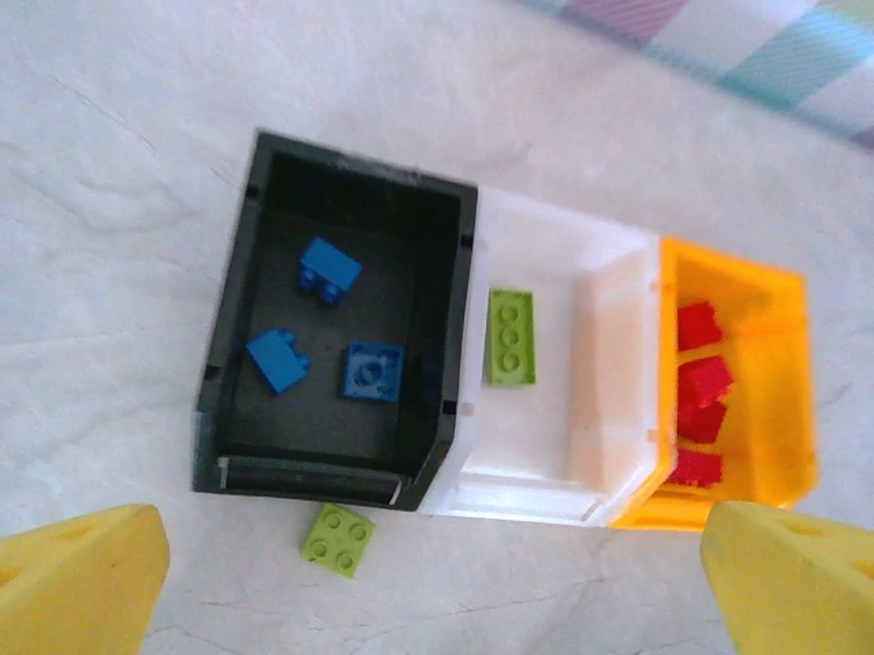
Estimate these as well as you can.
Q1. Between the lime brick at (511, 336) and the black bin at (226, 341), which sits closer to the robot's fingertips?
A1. The black bin.

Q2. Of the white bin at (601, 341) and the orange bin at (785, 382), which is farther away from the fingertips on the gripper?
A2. The orange bin.

